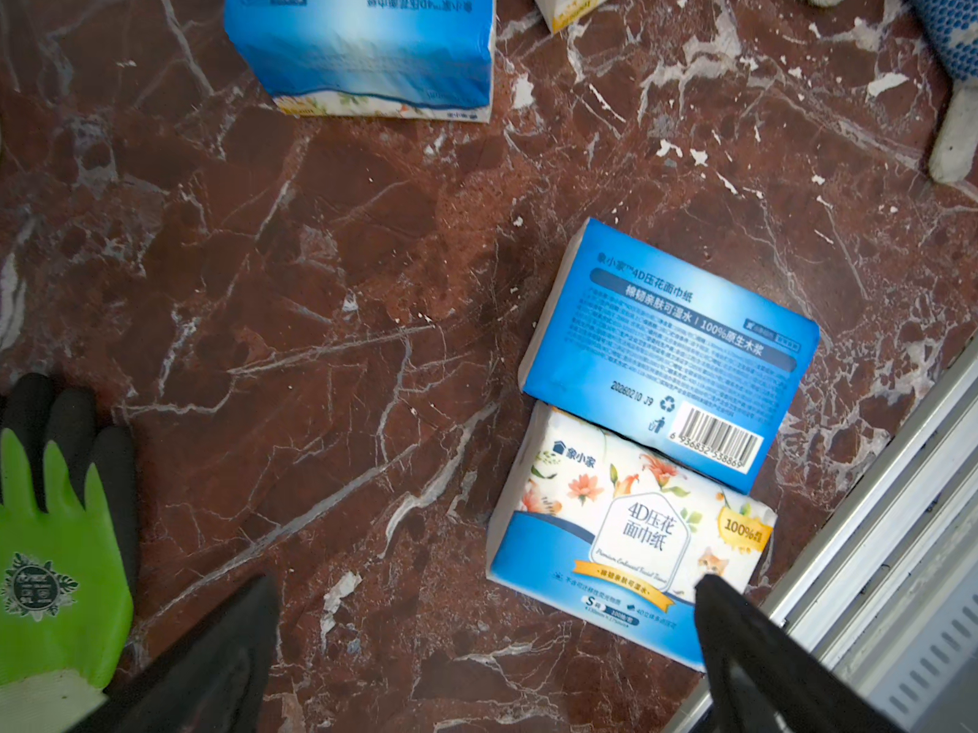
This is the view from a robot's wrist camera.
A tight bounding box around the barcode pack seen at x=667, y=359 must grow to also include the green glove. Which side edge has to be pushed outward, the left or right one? Left
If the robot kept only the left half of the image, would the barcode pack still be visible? No
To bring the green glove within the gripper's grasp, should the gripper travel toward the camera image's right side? No
